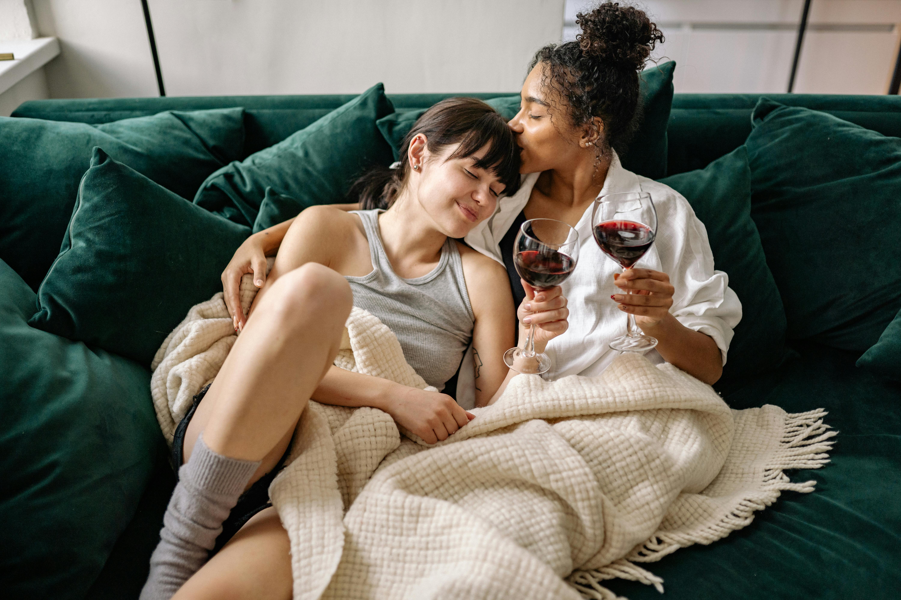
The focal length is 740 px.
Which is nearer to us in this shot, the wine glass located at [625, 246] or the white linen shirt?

The wine glass is the nearer one.

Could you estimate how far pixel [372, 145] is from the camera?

Roughly 132.2 cm from the viewpoint.

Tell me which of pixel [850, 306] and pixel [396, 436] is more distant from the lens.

It's pixel [850, 306].

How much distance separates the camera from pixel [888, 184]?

Looks like 123.2 cm.

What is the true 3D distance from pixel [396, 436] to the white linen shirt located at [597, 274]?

Just about 39.4 cm.

